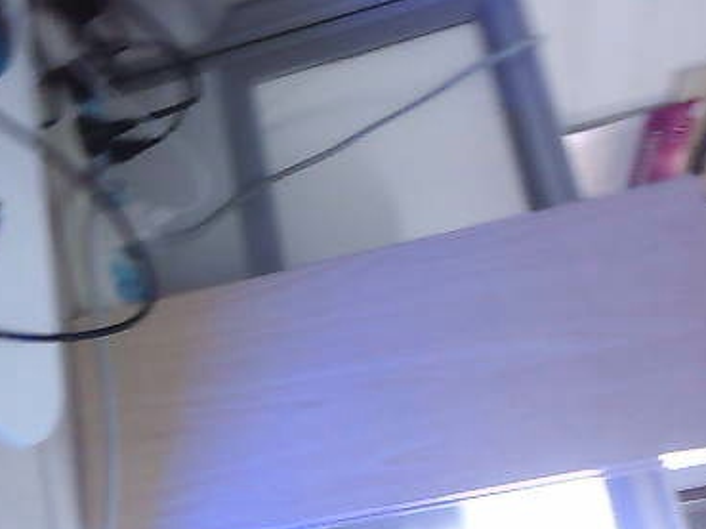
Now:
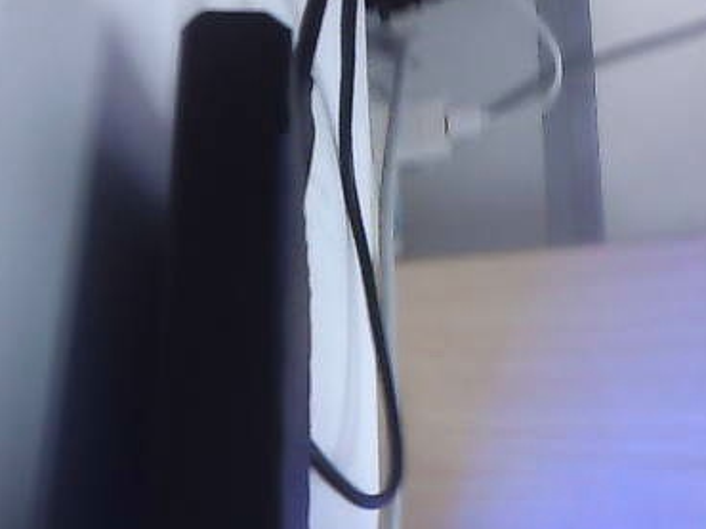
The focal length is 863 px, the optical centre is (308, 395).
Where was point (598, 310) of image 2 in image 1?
[245, 315]
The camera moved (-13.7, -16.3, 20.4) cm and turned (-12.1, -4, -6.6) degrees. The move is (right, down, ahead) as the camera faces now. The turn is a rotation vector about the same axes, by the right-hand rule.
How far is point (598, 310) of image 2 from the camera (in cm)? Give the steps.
Same point in image 1: (245, 315)
Lens distortion: small
With the camera's turn undone = (245, 315) rotated by (12.1, 4, 6.6) degrees = (325, 122)
Parallax in x = 325 - 598 = -273 px
Pixels from centre = 325 - 308 = 17 px
Depth = (focal length × move right - pixels from centre × move ahead) / parallax = (863 × (-13.7) - 17 × 20.4) / (-273) = (-11823.1 - 346.8) / (-273) = -12169.9 / (-273) = 44.6 cm
